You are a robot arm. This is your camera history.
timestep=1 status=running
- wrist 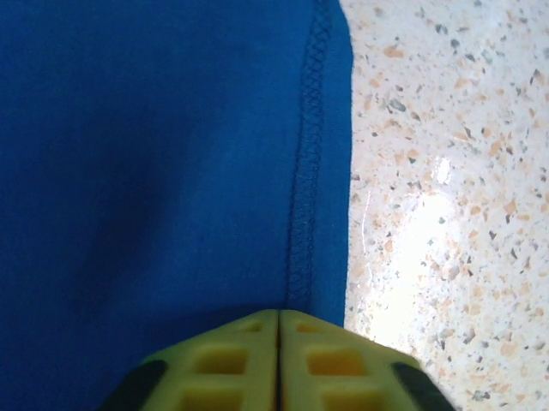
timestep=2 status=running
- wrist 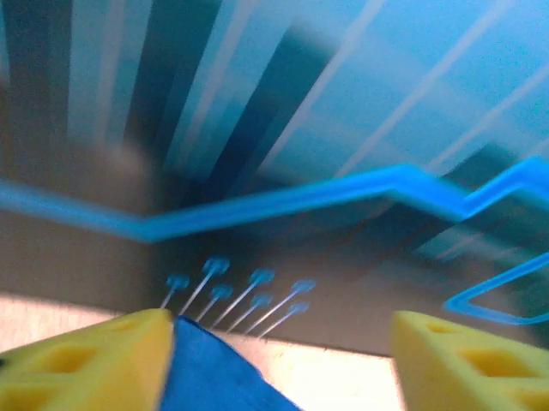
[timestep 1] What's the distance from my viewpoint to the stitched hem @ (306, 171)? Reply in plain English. Approximately 94 millimetres.
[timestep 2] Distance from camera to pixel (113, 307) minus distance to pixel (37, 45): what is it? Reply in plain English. by 177 millimetres
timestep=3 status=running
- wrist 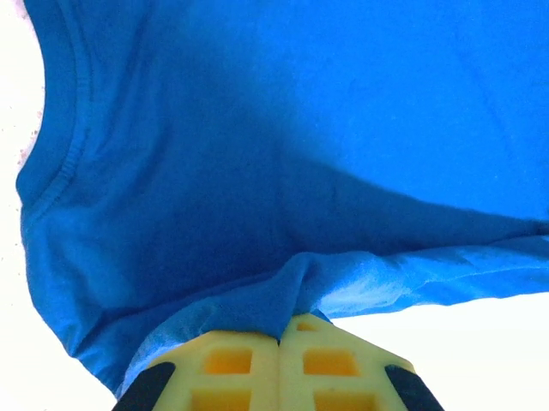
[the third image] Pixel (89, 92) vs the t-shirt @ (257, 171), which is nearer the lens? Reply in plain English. The closer one is pixel (89, 92).
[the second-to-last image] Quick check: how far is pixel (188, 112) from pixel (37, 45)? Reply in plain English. My estimate is 56 millimetres.
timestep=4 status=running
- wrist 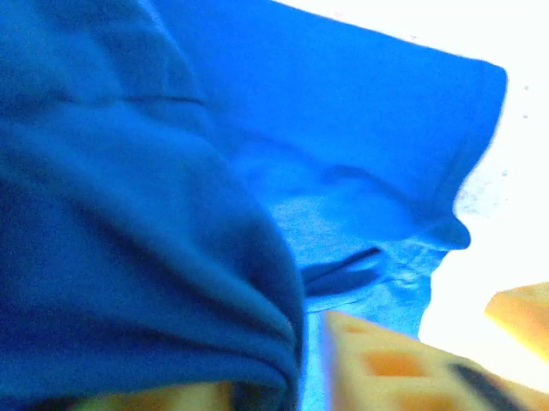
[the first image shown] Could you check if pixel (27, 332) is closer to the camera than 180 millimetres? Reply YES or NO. YES
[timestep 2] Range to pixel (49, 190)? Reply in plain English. It's roughly 177 millimetres from the lens.
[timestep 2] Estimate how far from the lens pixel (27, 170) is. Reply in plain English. That's 165 millimetres.
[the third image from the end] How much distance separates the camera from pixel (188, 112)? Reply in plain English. It's roughly 141 millimetres from the lens.
